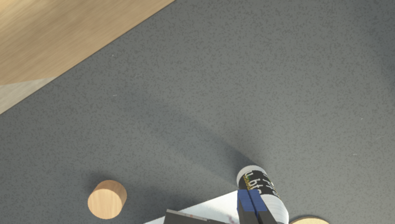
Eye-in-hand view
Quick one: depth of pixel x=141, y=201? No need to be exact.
about 36 centimetres

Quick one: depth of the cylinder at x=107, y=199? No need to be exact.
about 33 centimetres

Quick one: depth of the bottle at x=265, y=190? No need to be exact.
about 28 centimetres

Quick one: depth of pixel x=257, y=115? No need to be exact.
about 33 centimetres

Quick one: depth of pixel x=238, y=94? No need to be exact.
about 32 centimetres

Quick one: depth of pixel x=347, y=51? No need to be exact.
about 31 centimetres

